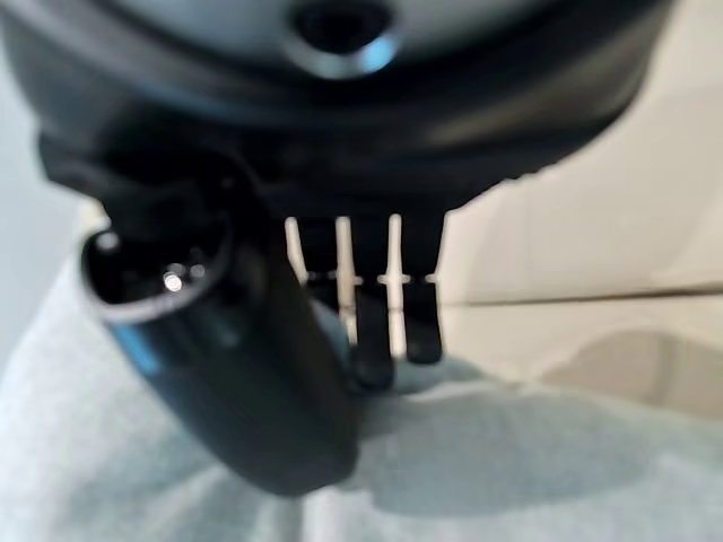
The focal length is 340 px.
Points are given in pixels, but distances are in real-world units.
* **distance from the spot at (x=384, y=399) to the spot at (x=288, y=385):** 6.3 centimetres.
* **the spot at (x=238, y=337) depth from viewpoint:** 6.5 centimetres.
* **the spot at (x=342, y=332)–the spot at (x=433, y=194) distance:** 6.0 centimetres.
